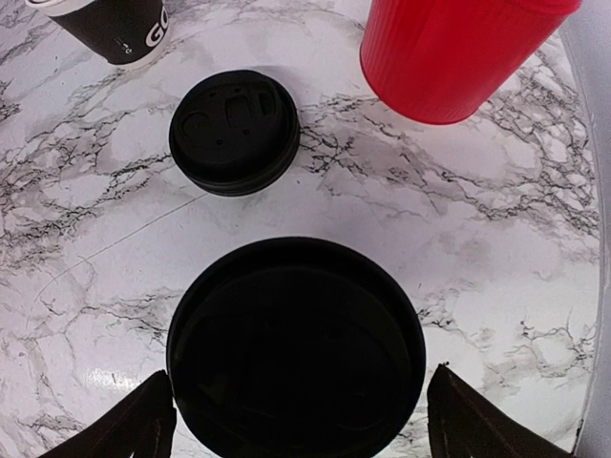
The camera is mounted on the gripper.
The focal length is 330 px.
If the gripper drifted off the black coffee cup @ [296, 349] and ended up over the red cup @ [458, 52], which way did it drift, right or left?
right

From the viewpoint of someone looking back toward the camera, is the red cup @ [458, 52] left of the loose black lid?
yes

When rendering a z-buffer whose values increase with distance from the camera, which has the smaller value, the loose black lid or the black coffee cup @ [296, 349]?
the black coffee cup

If you spun the picture half a turn, which of the red cup @ [458, 52] or the loose black lid would sit higher in the frame?
the loose black lid

With only the camera's flash lighting them and equally reflective surfaces, which should I tell someone will look brighter, the loose black lid or the black coffee cup @ [296, 349]?
the black coffee cup

